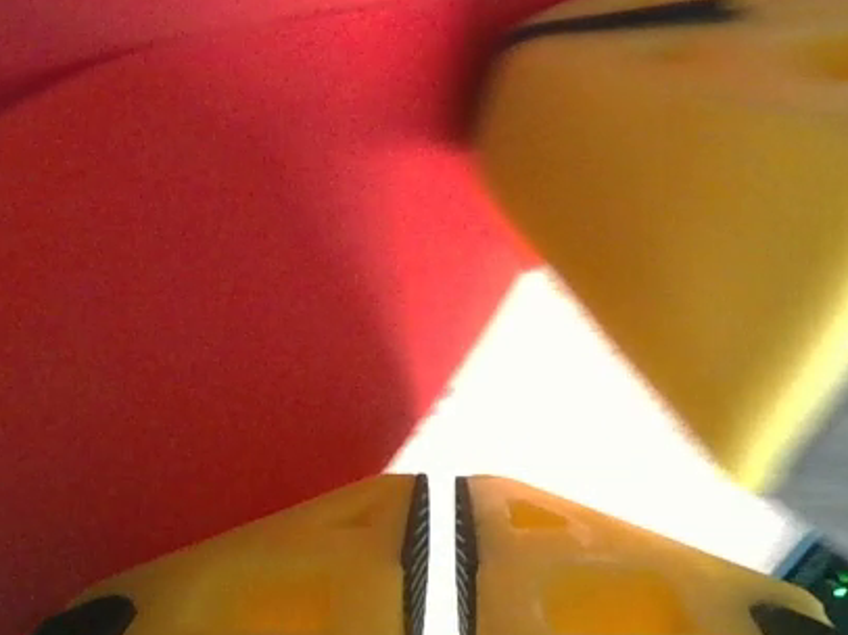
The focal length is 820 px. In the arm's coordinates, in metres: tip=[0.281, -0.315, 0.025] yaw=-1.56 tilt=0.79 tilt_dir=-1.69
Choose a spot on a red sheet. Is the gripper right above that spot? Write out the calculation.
Red sheet: at (195, 276)
Spot straight below the gripper: (386, 465)
Error right in the picture ≈ -0.019 m
Error up in the picture ≈ 0.039 m
Picture right, in the arm's axes = (cos(yaw), sin(yaw)) = (cos(-1.56), sin(-1.56)) = (0.011, -1.000)
Picture up, in the arm's axes = (-sin(yaw), cos(yaw)) = (1.000, 0.011)
Move = error right * picture right + error up * picture up = -0.019 * (0.011, -1.000) + 0.039 * (1.000, 0.011) = (0.039, 0.019) m
Goal = tip + move = (0.281, -0.315) + (0.039, 0.019) = (0.320, -0.296) m
Distance to move = sqrt(0.039^2 + 0.019^2) = 0.043 m
Lined up (within 0.02 m)? 0.043 >= 0.02, so no
